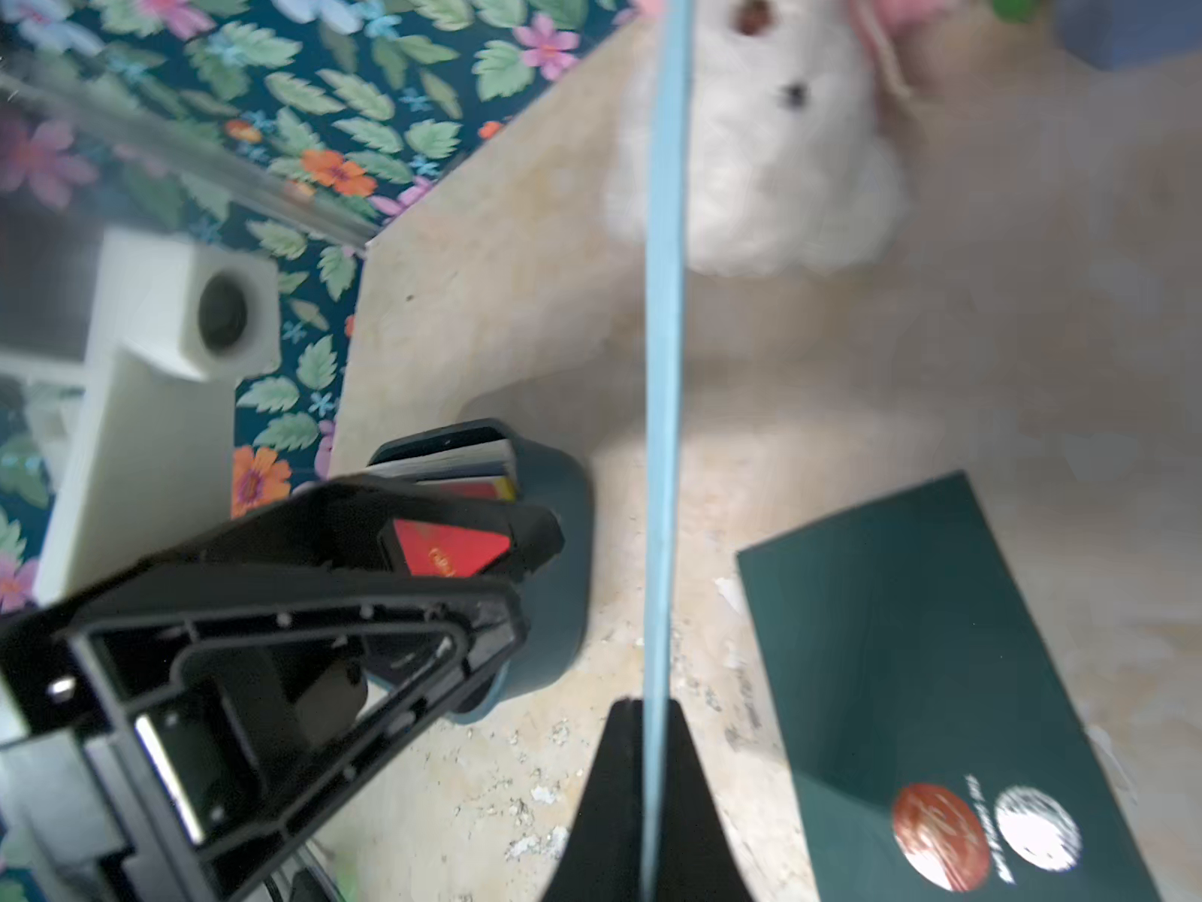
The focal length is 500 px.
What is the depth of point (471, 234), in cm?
54.4
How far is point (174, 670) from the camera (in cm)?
9.2
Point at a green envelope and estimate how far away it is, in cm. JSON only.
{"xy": [951, 787], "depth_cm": 18.2}
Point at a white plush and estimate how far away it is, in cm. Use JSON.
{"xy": [796, 183], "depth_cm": 21.1}
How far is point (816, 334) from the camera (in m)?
0.249
